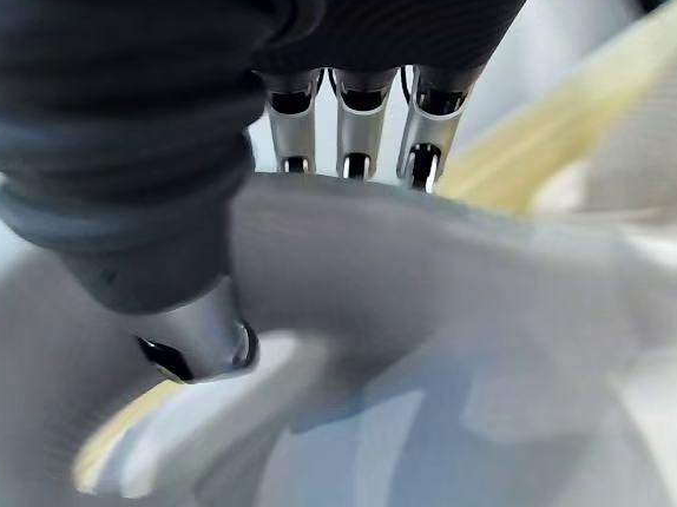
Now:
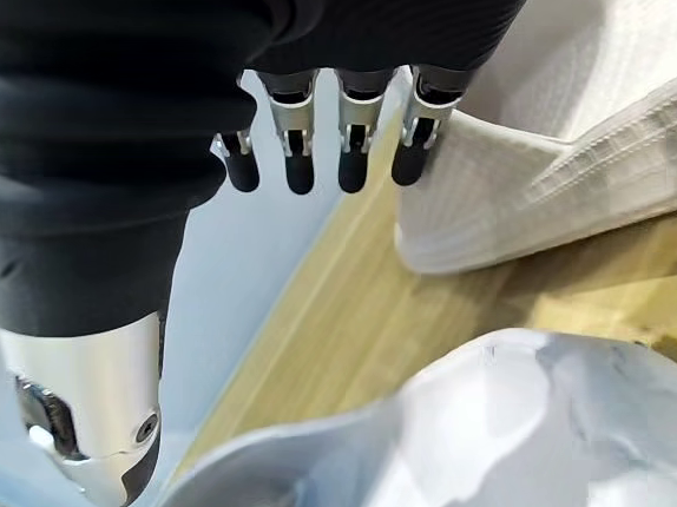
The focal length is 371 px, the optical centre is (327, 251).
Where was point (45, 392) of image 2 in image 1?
moved
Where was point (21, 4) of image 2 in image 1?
on the gripper
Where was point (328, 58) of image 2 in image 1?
on the gripper
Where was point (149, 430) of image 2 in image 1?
moved
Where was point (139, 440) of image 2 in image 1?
moved
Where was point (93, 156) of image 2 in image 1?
on the gripper
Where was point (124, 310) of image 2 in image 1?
on the gripper
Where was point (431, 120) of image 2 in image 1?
on the gripper
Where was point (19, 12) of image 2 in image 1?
on the gripper
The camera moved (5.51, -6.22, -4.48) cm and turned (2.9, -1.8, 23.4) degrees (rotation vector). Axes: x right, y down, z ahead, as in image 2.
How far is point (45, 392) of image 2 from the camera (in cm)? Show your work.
Match in image 1: it moved, so can't triangulate
Depth by eye: about 6.5 cm
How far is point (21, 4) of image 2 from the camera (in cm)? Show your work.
Match in image 1: it moves with the camera, so can't triangulate
Depth by eye: about 3.7 cm
